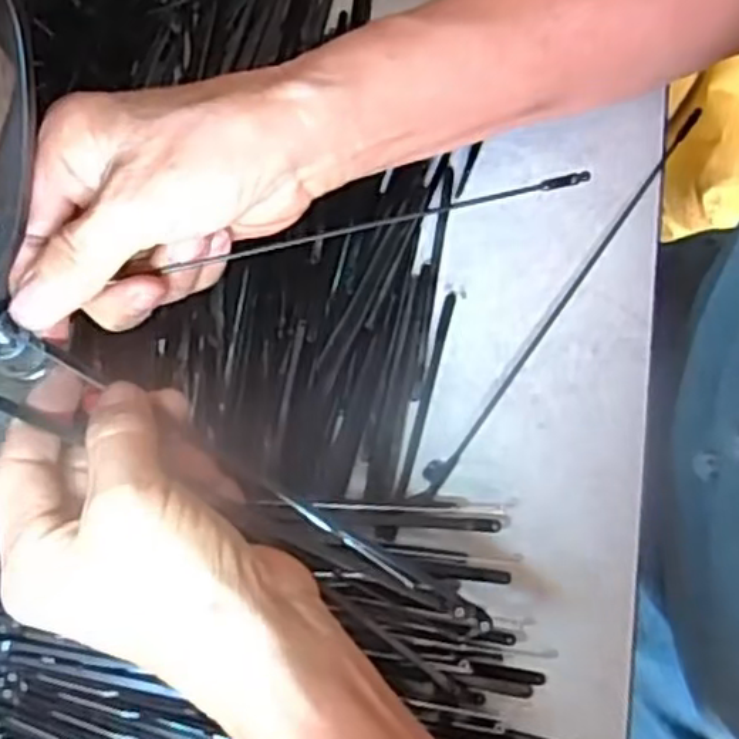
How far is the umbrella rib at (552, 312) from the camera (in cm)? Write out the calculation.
Endpoints: (686, 117), (416, 500)
Physical span ≈ 18.7 cm
Span in the image = sqrt((686 - 416)^2 + (500 - 117)^2) = 469 px
Focal length ≈ 930 px
Depth = focal length * physical span / span in the image = 930 * 18.7 / 469 = 37.1 cm
